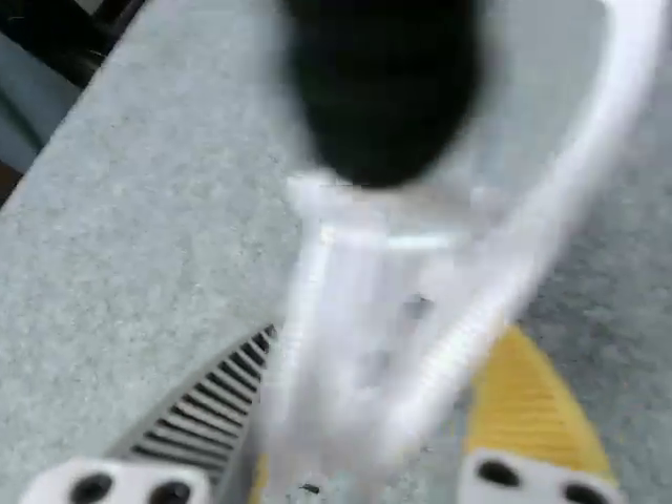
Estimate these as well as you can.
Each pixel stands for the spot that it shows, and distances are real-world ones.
As the crow flies, pixel 558,397 to pixel 546,294 is 16.4 cm.
From where the picture was taken, pixel 546,294 is about 26.4 cm away.
The camera sees pixel 603,375 at a depth of 24.4 cm.
From the viewpoint of this photo, pixel 174,63 is 41.8 cm away.
The distance from the camera to pixel 39,286 exceeds that to pixel 558,397 by 28.3 cm.
Pixel 655,338 lies at roughly 24.1 cm from the camera.
The z-distance from the camera to pixel 218,200 is 35.9 cm.
